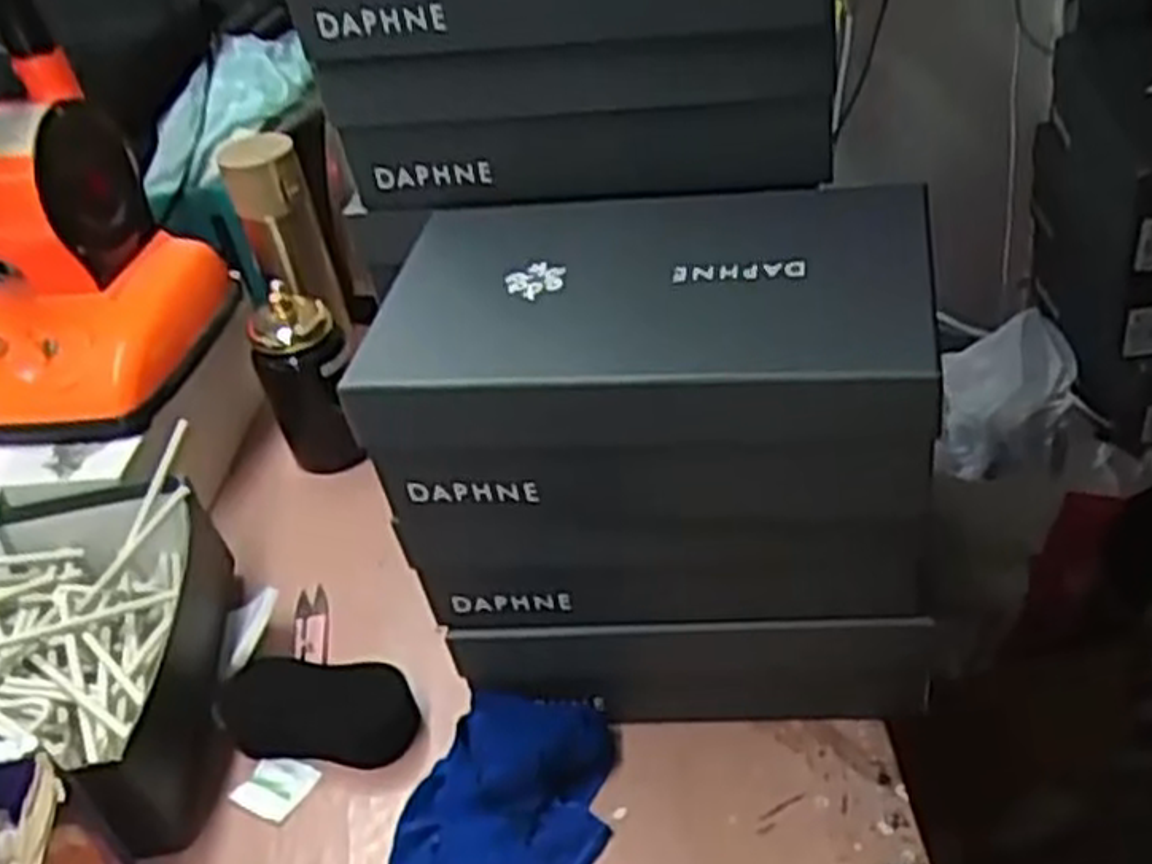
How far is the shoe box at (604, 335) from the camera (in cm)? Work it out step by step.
Endpoints: (344, 376), (939, 376)
Real size ≈ 33.6 cm
Size in pixels = 939 - 344 = 595 px
Focal length ≈ 1130 px
Distance = focal length × real size / size in pixels = 1130 × 33.6 / 595 = 63.8 cm
